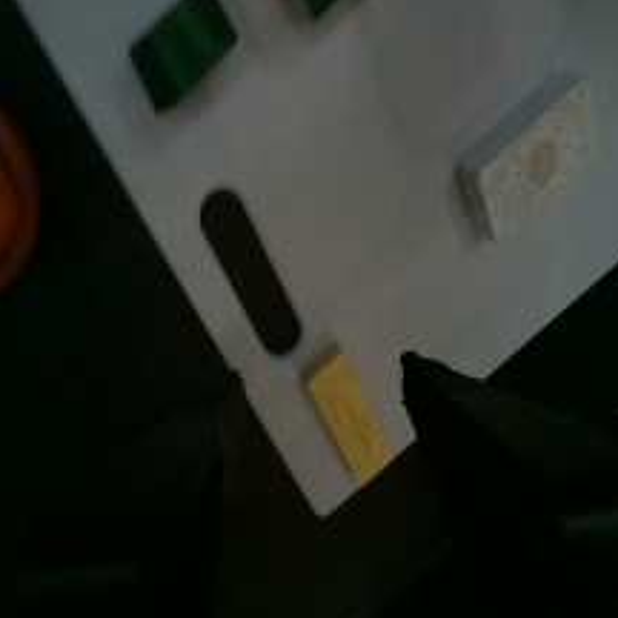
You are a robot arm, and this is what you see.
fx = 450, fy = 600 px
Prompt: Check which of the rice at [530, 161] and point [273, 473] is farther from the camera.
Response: Point [273, 473] is farther.

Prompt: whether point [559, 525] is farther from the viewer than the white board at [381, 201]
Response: no

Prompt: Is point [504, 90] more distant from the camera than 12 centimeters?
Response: yes

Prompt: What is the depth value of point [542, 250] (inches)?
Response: 11.0 inches, roughly.

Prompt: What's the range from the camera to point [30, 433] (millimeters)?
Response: Roughly 226 millimeters.

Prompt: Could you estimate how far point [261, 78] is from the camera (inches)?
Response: Roughly 8.0 inches from the viewpoint.

